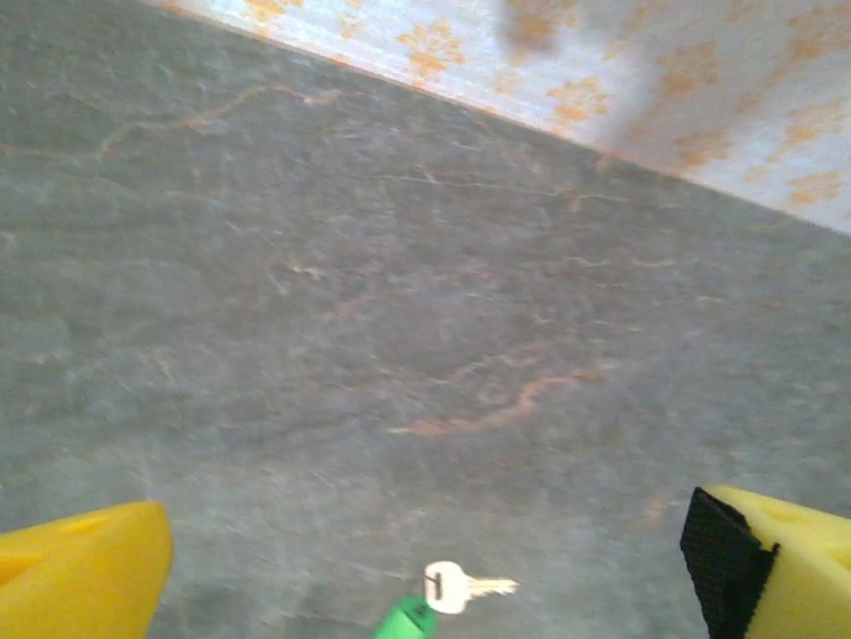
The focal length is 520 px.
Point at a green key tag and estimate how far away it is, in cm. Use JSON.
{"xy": [415, 615], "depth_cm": 26.9}
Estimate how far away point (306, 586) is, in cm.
26.2
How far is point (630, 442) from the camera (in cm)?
36.6
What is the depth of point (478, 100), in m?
0.485
